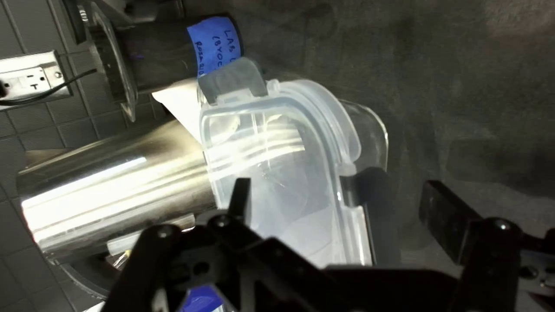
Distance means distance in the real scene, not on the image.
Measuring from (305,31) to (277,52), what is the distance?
0.043 meters

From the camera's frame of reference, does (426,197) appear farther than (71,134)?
No

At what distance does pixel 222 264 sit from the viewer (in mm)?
112

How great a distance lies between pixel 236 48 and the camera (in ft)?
1.053

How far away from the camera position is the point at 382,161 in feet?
0.708

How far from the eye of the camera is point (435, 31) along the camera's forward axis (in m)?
0.162

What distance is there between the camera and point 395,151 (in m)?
0.207

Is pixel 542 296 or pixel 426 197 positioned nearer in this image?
pixel 542 296

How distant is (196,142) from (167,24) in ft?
0.520

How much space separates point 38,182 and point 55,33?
22.7 centimetres

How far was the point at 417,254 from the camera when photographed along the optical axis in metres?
0.219

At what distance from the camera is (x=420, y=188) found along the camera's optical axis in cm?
19.9

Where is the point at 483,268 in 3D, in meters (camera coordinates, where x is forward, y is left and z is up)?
(0.086, -0.055, -0.030)

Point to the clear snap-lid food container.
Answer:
[281,186]

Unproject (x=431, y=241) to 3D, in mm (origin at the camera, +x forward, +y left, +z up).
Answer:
(205, -99, -55)

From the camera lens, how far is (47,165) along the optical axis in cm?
36.6

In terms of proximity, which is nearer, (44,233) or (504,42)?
(504,42)

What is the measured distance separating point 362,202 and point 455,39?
3.61 inches
